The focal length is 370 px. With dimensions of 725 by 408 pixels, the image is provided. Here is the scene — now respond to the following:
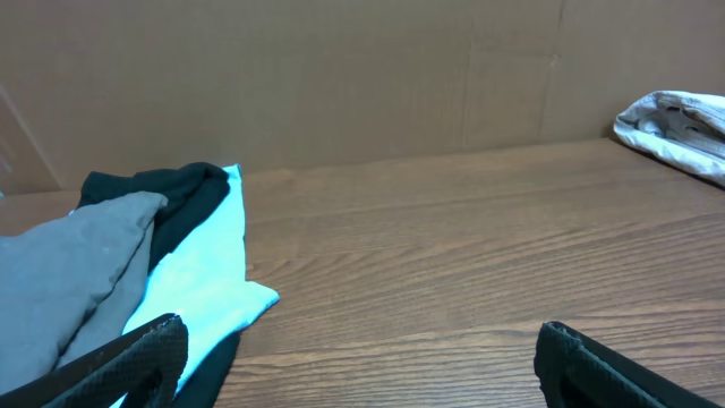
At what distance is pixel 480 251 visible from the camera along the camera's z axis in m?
0.398

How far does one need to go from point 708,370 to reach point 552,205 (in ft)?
0.780

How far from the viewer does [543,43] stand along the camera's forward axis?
56.5cm

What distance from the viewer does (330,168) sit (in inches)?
24.18

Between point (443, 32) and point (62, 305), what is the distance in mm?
549

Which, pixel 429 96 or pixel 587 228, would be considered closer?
pixel 587 228

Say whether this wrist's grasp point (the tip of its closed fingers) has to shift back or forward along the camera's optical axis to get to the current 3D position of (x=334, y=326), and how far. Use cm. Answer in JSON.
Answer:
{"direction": "forward", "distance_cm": 22.3}

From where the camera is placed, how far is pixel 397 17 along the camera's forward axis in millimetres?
518

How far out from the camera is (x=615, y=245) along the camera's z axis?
392 millimetres

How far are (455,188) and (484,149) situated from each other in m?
0.162

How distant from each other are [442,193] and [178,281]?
1.129ft

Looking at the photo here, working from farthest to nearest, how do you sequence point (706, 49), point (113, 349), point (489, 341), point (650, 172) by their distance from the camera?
point (706, 49)
point (650, 172)
point (489, 341)
point (113, 349)

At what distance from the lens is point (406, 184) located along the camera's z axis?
1.797ft

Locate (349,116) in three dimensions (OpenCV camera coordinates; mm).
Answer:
(-23, -141, 585)

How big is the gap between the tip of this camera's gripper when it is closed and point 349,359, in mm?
213

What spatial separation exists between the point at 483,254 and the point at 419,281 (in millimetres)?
82

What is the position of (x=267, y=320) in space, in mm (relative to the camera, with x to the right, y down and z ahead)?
(-86, 103, 330)

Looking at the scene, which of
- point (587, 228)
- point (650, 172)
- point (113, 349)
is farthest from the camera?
point (650, 172)

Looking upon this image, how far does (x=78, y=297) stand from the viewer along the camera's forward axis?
1.018 ft

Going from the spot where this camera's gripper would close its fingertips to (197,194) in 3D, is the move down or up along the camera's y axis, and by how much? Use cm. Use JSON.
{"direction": "up", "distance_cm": 4.9}

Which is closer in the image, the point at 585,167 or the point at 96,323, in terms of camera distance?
the point at 96,323

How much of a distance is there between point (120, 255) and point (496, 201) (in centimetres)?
44.0

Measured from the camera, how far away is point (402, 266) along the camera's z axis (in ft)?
1.257

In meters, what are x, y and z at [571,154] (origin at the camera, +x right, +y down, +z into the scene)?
(0.341, -0.083, 0.602)

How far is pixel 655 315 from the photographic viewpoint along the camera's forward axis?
307 millimetres

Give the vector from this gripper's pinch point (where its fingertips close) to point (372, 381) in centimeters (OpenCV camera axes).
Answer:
(0.7, 9.7, 17.6)
